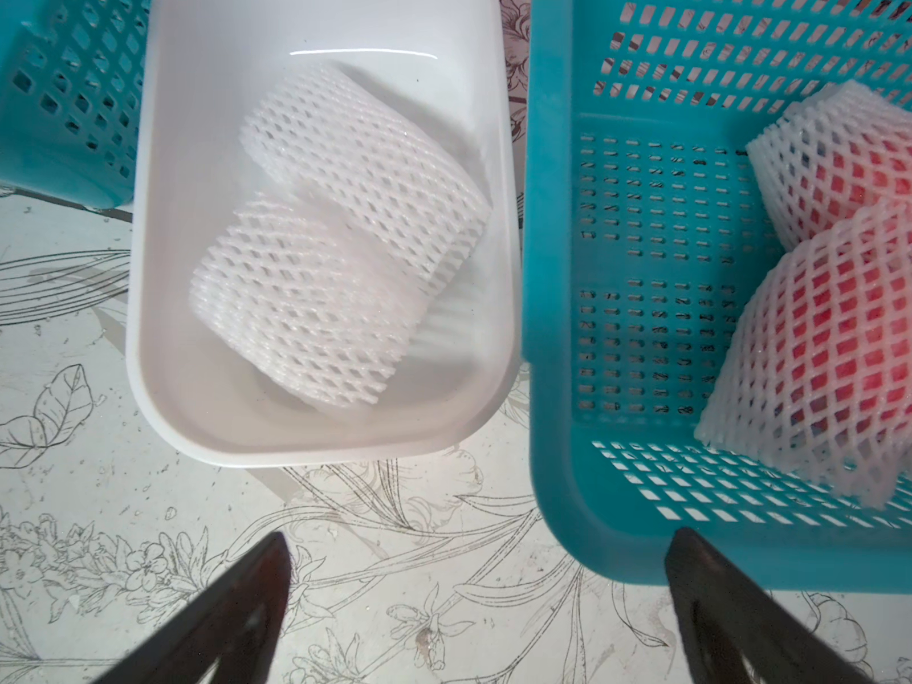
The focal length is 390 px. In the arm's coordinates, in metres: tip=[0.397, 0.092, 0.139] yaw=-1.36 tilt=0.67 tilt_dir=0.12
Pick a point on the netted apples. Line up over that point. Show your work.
Netted apples: pixel (839, 333)
Going straight down, the gripper lands at: (465, 479)
Error right in the image: about 0.160 m
Error up in the image: about 0.066 m
Image right, in the arm's axes = (cos(yaw), sin(yaw)) = (cos(-1.36), sin(-1.36)) = (0.209, -0.978)
Image up, in the arm's axes = (-sin(yaw), cos(yaw)) = (0.978, 0.209)
Move = error right * image right + error up * image up = 0.160 * (0.209, -0.978) + 0.066 * (0.978, 0.209) = (0.098, -0.143) m
New position = tip + move = (0.397, 0.092) + (0.098, -0.143) = (0.495, -0.051) m
Distance to move = sqrt(0.098^2 + (-0.143)^2) = 0.173 m
Already lined up (within 0.02 m)? 0.173 >= 0.02, so no
